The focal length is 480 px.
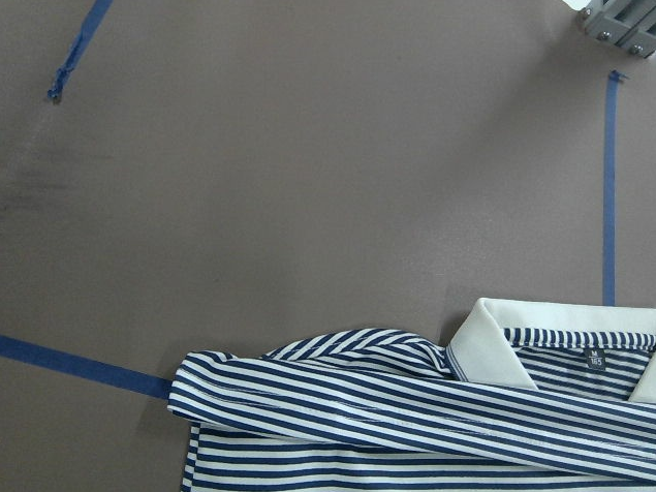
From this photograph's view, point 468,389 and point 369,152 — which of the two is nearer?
point 468,389

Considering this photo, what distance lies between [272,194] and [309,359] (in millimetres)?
107

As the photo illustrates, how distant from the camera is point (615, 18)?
405mm

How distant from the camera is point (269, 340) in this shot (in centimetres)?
27.9

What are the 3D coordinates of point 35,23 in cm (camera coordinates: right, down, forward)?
(-19.3, -14.7, 31.6)

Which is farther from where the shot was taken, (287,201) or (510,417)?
(287,201)

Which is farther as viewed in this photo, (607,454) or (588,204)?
(588,204)

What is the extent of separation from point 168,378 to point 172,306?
0.131 feet

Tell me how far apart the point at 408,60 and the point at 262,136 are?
0.450 ft

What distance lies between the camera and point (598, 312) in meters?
0.327

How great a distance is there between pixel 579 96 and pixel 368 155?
20.1 centimetres

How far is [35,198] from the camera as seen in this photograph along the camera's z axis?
27.8cm

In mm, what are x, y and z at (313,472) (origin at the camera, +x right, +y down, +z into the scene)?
(-8, 121, 255)

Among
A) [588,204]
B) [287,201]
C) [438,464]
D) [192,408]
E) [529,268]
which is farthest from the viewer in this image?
[588,204]

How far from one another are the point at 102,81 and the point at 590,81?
0.384 meters

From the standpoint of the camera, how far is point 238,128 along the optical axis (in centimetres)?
32.2

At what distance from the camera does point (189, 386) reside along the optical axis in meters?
0.248

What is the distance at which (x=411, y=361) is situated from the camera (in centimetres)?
28.2

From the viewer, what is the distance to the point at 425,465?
268mm

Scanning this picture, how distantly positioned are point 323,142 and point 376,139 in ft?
0.128

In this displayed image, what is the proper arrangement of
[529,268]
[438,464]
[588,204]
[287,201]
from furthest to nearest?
[588,204] → [529,268] → [287,201] → [438,464]

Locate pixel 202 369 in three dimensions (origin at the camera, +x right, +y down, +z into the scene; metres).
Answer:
(-0.066, 0.066, 0.255)

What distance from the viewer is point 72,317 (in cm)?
26.1
